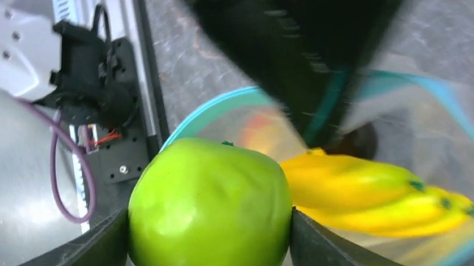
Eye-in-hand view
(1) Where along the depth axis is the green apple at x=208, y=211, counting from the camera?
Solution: ~12.0 centimetres
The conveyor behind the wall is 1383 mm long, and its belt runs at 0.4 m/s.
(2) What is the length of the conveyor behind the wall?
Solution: 1383 mm
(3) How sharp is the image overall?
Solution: It is rather soft, with blur on several parts such as the dark gripper.
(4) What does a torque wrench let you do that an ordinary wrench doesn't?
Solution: It lets you tighten a bolt or nut to a chosen torque.
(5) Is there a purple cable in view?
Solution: Yes, a thin purple cable loops along the left side.
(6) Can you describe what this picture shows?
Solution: A shiny, rounded green object is held close to the camera by a dark gripper, above a pale blue-rimmed container with something yellow in it, on a speckled grey surface.
